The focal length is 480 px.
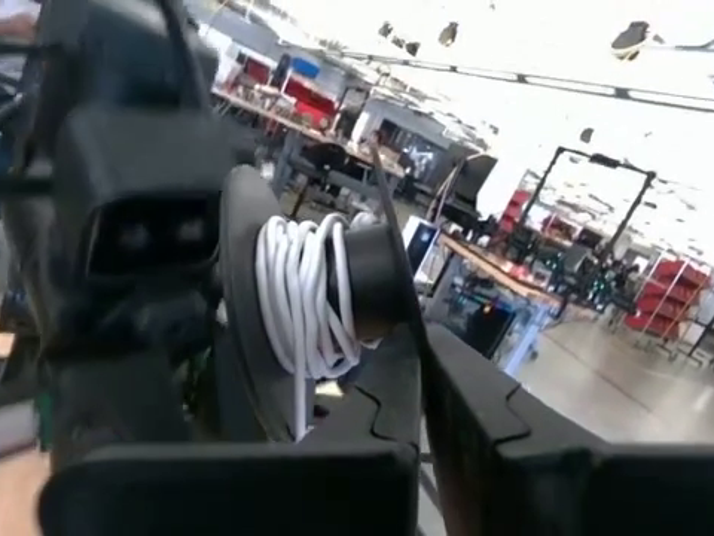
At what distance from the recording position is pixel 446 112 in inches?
208.13

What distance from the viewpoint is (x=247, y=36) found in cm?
514.1

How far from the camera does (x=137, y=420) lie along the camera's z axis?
5.95 inches

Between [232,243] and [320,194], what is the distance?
17.075ft

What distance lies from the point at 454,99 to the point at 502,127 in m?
0.61

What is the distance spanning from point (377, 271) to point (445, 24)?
5.53m

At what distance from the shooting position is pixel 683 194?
4.83m

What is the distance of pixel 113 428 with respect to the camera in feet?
0.48

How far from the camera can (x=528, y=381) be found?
11.982 ft

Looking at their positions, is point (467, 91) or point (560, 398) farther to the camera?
point (467, 91)

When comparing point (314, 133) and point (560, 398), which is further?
point (314, 133)

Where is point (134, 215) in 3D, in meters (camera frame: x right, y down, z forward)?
(-0.071, -0.017, 0.154)

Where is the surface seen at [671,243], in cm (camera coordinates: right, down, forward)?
(340.5, -26.5, 502.1)

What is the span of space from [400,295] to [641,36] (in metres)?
4.51

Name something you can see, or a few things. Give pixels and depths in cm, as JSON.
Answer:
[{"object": "round black puck", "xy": [381, 276], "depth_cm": 12.0}]

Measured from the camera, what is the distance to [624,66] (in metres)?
3.95

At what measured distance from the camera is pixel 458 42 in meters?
4.94
